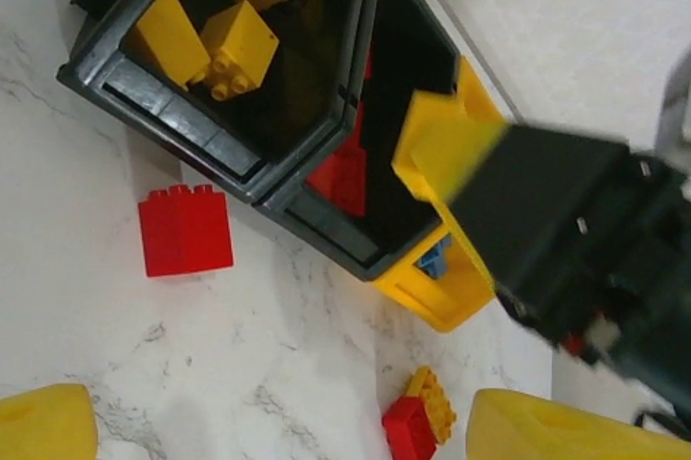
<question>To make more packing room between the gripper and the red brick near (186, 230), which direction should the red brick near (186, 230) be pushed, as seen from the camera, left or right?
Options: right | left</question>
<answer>left</answer>
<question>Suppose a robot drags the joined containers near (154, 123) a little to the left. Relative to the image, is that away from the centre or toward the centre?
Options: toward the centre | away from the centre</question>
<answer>away from the centre</answer>
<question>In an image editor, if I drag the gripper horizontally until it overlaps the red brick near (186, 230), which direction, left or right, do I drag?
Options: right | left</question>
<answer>left</answer>
